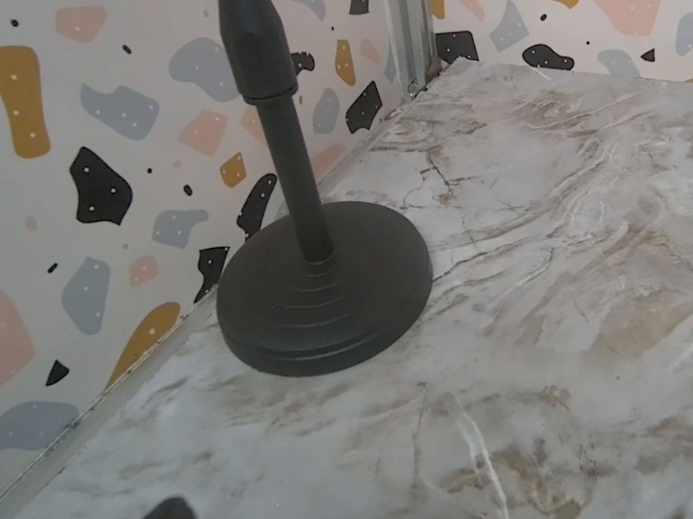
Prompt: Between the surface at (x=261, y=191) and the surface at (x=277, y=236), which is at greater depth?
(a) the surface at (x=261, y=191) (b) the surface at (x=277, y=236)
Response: a

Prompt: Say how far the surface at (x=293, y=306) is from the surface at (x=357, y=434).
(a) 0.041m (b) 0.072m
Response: b

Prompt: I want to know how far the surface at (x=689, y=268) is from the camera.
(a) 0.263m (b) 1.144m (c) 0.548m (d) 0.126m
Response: a

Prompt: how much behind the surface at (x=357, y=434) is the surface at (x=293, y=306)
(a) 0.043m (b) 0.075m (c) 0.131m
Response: a

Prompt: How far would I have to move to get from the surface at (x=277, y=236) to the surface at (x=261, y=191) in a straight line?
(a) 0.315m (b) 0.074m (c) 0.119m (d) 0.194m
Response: c

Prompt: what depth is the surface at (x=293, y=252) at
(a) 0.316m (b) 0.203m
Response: a

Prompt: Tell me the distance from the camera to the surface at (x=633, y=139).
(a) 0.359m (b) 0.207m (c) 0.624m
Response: a

